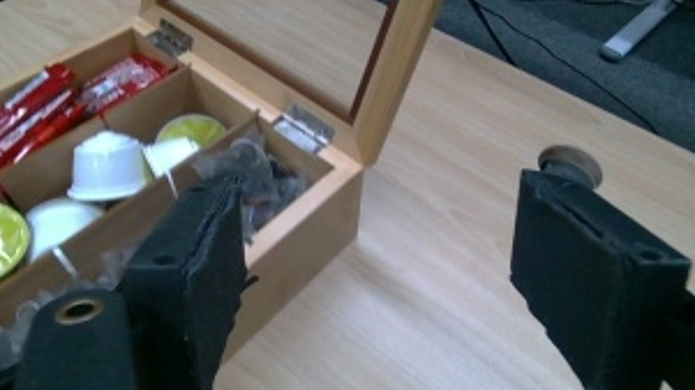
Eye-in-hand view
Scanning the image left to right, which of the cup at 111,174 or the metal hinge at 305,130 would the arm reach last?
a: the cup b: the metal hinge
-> b
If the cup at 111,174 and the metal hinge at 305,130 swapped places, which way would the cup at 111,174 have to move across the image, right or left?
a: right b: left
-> a
